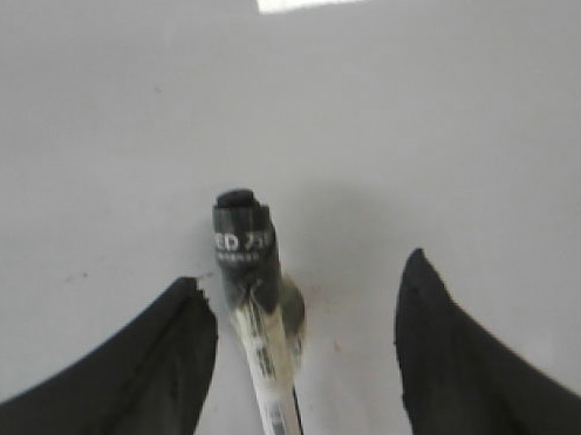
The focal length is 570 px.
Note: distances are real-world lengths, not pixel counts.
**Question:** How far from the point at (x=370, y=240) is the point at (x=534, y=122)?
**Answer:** 7.8 centimeters

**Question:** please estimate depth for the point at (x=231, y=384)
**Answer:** 24.5 centimeters

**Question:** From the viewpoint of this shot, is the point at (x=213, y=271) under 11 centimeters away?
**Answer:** Nope

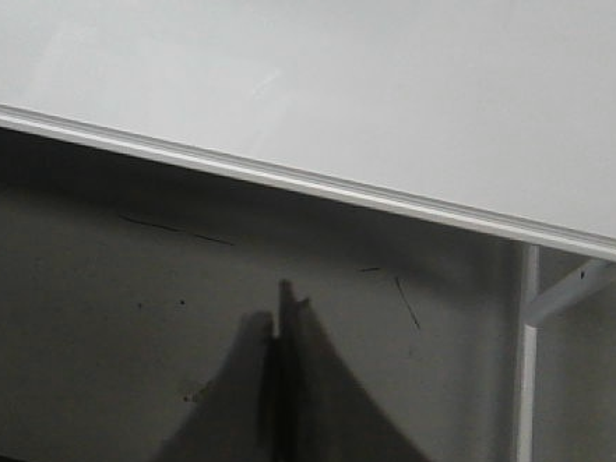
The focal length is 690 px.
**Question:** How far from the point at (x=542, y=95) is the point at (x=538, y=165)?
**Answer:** 4.8 centimeters

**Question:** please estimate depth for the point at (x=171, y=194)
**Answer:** 117.5 centimeters

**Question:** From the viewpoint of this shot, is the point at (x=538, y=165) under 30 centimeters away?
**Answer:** Nope

